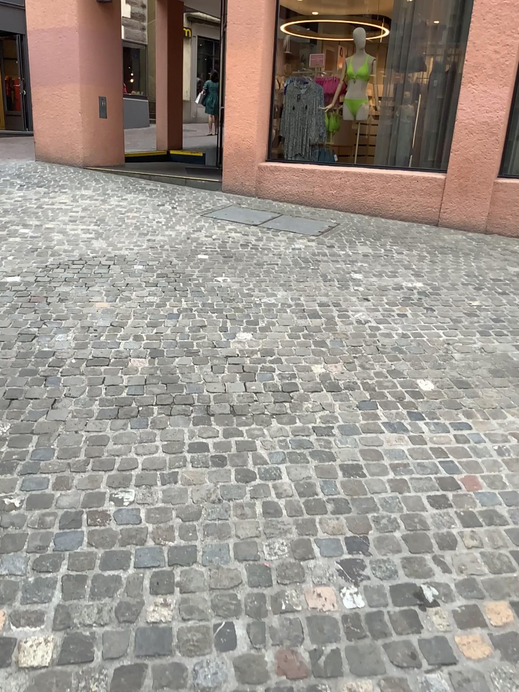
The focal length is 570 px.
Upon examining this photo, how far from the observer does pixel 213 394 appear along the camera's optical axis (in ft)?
9.50

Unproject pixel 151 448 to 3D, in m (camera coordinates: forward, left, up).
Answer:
(2.46, 0.46, -0.47)

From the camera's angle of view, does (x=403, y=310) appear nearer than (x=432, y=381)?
No

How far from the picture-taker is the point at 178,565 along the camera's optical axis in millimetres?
1880

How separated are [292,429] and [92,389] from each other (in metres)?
1.03

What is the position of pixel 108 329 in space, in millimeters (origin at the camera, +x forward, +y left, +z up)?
(3500, 915, 52)

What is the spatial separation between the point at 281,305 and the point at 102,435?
70.6 inches

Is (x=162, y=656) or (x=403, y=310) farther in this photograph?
(x=403, y=310)

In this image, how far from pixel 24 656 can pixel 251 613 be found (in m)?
0.64

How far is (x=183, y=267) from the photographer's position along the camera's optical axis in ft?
15.1

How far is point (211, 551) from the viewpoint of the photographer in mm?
1940

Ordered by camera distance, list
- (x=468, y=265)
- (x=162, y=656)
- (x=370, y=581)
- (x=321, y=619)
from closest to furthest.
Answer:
(x=162, y=656), (x=321, y=619), (x=370, y=581), (x=468, y=265)

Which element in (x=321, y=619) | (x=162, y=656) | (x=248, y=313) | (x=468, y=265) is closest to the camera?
(x=162, y=656)

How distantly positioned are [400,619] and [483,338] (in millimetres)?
2262

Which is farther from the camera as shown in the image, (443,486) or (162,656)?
(443,486)

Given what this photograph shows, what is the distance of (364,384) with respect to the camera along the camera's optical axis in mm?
3039

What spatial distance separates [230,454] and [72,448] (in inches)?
26.1

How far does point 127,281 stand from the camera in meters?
4.27

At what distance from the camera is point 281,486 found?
226 centimetres

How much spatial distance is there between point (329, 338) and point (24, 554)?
2.17 metres

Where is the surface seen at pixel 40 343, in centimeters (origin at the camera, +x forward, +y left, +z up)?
(330, 125, -3)

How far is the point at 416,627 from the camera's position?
171cm

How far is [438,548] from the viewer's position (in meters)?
1.99
